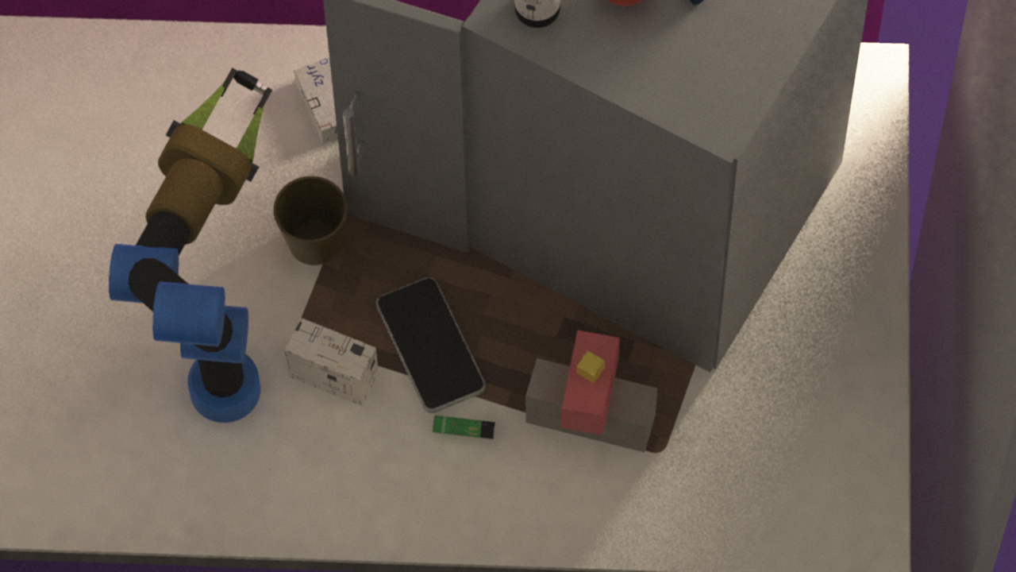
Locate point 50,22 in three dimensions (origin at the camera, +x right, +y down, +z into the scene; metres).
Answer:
(-0.510, -0.293, 4.285)

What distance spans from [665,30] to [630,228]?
26.7 cm

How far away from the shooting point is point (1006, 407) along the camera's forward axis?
12.032 ft

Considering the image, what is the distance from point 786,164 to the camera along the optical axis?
3899 mm

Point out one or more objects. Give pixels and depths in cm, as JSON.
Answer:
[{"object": "box", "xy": [331, 361], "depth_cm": 403.2}, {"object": "battery", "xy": [463, 427], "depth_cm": 405.6}]

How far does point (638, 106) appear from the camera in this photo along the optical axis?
367.6 centimetres

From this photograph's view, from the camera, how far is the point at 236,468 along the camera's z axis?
4.06 meters

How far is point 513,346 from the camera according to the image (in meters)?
4.11

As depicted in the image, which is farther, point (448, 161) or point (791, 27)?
point (448, 161)

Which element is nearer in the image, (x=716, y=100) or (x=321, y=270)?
(x=716, y=100)

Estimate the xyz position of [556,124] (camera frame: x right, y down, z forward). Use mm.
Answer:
(48, -159, 3786)

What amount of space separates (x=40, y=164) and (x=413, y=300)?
17.52 inches

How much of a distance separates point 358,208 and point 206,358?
0.982ft

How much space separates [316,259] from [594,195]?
397 millimetres

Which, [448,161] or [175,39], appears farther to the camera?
[175,39]

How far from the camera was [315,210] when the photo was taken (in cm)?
415.8

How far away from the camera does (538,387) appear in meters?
4.02

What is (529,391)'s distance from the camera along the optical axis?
4015 mm
